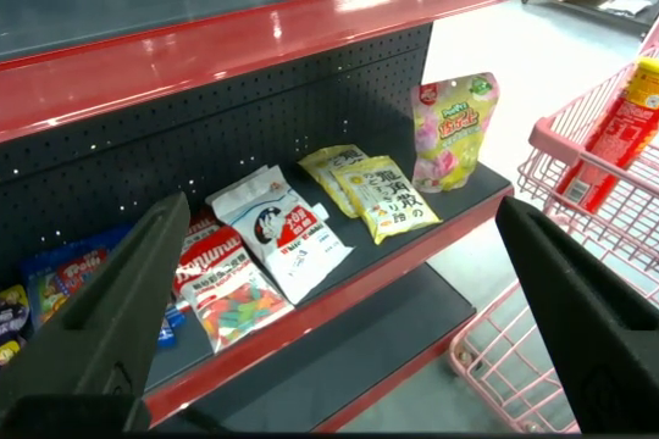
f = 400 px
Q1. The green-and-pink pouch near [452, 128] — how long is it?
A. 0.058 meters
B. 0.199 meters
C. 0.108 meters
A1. B

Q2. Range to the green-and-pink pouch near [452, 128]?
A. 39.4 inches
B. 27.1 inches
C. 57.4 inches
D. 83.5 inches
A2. B

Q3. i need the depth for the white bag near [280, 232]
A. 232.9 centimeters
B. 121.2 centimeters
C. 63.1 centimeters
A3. C

